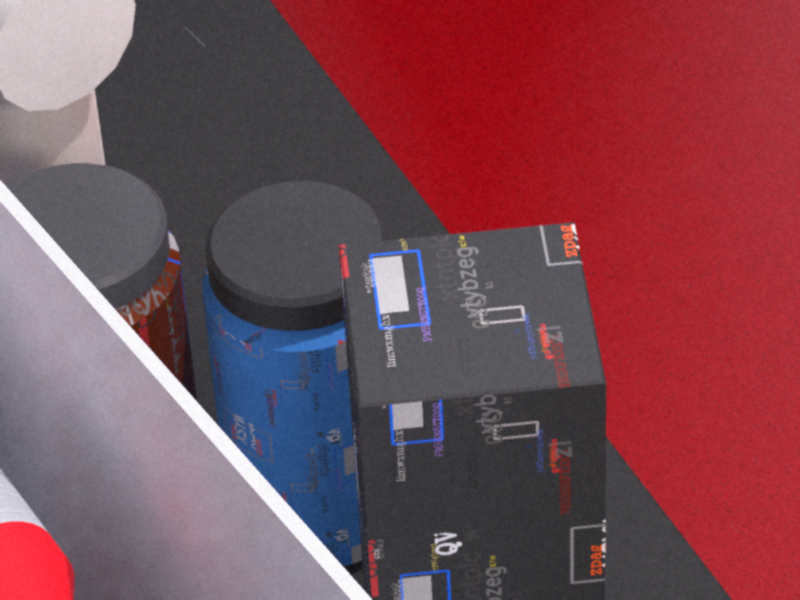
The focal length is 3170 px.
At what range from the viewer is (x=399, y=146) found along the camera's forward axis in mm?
2271

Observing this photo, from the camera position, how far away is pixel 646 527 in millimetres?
1132

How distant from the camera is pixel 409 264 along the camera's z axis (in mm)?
951

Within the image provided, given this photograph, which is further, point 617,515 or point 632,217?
point 632,217

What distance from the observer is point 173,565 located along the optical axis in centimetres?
94.8

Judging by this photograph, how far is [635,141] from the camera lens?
2.26m

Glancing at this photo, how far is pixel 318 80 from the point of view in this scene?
131.4 cm

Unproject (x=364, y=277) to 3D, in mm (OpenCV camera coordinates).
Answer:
(-11, -7, 948)

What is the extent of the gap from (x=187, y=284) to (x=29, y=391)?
0.770ft

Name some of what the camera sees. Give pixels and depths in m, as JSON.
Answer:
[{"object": "jar", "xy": [289, 346], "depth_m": 1.039}]

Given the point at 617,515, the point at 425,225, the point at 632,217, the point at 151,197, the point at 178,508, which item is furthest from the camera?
the point at 632,217

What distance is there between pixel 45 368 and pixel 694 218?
1272mm

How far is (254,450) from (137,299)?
0.274 ft

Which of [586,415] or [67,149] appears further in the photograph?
[67,149]

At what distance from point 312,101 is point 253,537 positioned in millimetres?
458

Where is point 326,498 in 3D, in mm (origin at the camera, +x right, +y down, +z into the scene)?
(-25, 68, 1090)

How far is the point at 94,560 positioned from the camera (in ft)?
3.35

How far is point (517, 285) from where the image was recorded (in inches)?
37.12
